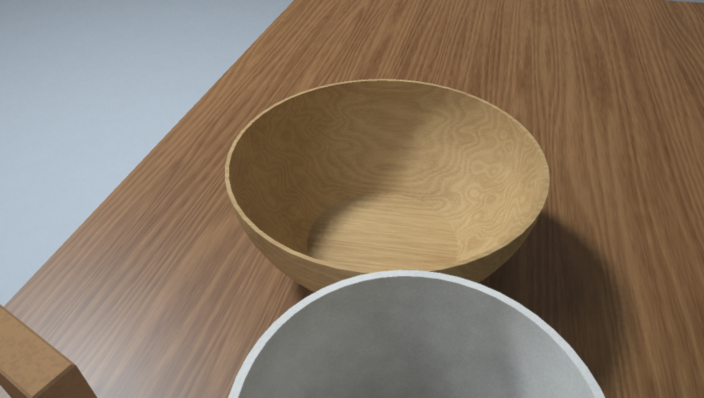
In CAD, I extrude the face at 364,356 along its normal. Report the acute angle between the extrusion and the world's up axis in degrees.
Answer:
Around 88°.
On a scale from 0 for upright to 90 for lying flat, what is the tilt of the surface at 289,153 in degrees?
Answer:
Around 28°.
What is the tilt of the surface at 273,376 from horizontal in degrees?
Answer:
Around 90°.
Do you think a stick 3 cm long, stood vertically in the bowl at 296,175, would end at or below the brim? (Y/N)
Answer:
Y.
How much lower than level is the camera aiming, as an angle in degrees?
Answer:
Around 41°.
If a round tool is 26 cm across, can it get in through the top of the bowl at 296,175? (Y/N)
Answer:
N.
